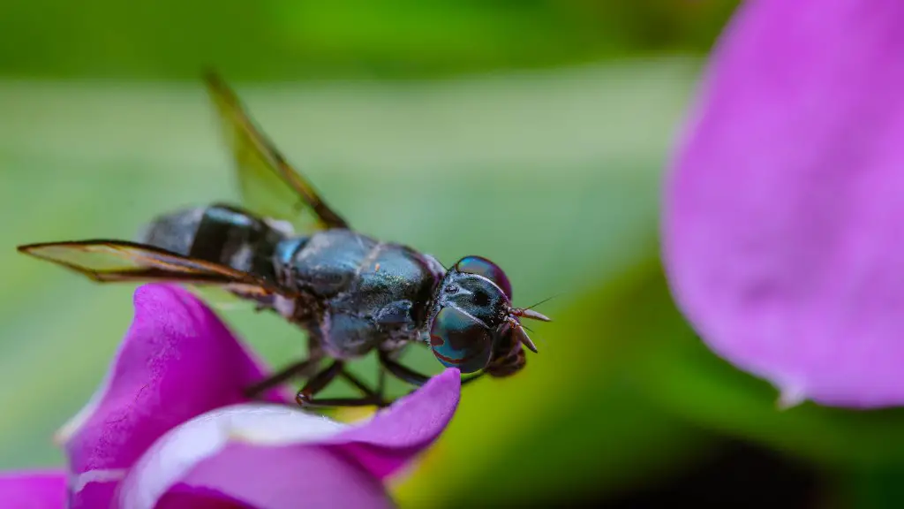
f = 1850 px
Please tell me how long the fly is. No need to be exact. -> close to 1 cm
